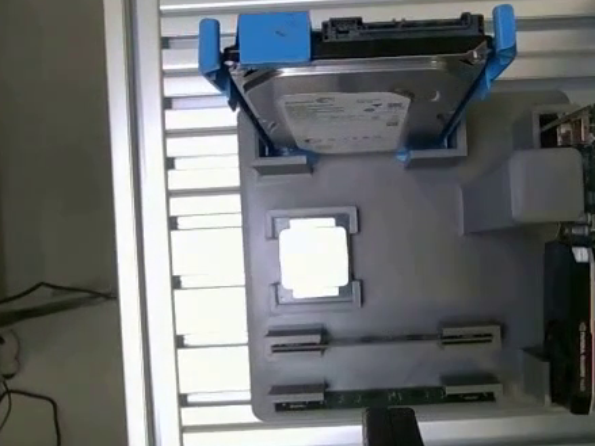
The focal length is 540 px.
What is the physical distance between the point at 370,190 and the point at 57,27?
1.195m

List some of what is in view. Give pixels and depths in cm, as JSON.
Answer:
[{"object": "grey parts holder", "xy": [391, 254], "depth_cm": 34.1}, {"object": "processor chip", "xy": [316, 259], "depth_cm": 33.3}, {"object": "upright green expansion card", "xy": [576, 267], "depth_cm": 26.1}, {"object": "ram", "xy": [382, 397], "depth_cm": 33.1}]

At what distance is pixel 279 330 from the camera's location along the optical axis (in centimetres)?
34.5

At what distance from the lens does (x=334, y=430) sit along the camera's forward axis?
13.78 inches

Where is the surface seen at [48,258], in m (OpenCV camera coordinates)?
(-0.565, 0.082, 1.265)

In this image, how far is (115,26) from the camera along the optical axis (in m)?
0.376

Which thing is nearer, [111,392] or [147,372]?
[147,372]

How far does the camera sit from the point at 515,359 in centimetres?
32.8

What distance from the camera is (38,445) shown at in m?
1.278

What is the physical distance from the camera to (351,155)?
1.141 feet

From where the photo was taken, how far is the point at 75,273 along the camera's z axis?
49.46 inches

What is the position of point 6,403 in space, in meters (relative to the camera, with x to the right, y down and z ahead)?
(-0.686, 0.428, 1.293)

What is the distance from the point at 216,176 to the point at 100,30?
1068 millimetres

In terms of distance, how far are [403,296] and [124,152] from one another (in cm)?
20.9

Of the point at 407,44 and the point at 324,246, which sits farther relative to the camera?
the point at 324,246

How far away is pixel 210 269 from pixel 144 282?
0.048 meters

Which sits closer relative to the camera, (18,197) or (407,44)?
(407,44)

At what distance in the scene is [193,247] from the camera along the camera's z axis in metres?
0.365
